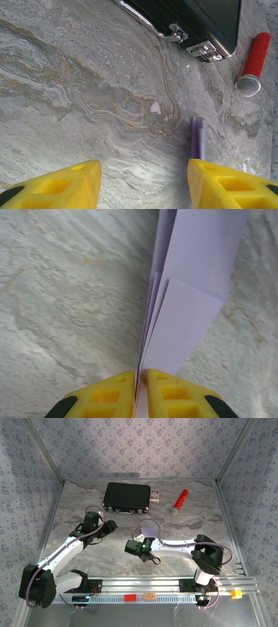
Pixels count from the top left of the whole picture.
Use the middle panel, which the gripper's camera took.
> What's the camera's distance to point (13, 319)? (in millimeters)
approximately 108 millimeters
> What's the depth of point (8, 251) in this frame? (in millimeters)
approximately 103 millimeters
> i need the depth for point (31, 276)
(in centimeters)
approximately 10.8 centimeters
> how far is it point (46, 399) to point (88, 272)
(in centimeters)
approximately 9.6 centimeters
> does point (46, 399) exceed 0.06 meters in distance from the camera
yep
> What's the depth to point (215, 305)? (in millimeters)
approximately 146 millimeters
